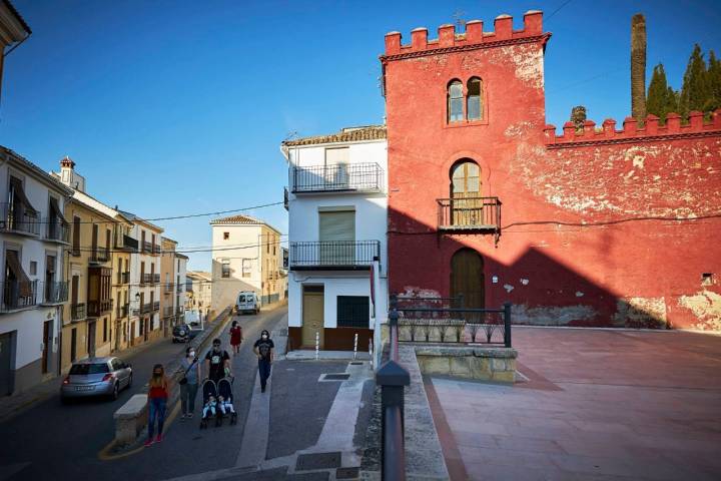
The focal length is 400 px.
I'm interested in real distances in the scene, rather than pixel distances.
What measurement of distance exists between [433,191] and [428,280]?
3.65 metres

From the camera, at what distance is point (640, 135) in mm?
14422

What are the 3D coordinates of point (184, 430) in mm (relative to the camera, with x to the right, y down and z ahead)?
(-3742, 4040, 8422)

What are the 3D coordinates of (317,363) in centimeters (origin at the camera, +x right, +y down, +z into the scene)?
(-164, 472, 1522)

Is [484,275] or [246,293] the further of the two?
[246,293]

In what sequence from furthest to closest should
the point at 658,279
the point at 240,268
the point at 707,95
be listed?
1. the point at 240,268
2. the point at 707,95
3. the point at 658,279

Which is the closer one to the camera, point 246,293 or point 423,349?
point 423,349

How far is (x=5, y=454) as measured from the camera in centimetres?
823

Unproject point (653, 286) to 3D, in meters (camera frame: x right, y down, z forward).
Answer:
(10.51, 1.63, 14.19)

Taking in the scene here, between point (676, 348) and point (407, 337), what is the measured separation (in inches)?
290

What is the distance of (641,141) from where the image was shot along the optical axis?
570 inches

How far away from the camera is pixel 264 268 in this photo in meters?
44.0

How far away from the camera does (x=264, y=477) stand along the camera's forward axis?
5941 mm

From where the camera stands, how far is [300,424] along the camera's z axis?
8.14 meters

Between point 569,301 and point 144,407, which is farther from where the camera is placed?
point 569,301

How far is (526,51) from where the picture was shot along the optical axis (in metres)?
15.8

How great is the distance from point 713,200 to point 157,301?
39.3 meters

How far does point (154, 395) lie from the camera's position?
815cm

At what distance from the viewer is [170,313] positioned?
132 ft

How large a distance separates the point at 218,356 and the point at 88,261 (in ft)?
64.3

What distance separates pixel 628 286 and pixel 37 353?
78.9 feet

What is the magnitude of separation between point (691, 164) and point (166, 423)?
18.4 meters

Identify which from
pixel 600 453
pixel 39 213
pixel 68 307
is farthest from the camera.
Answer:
pixel 68 307
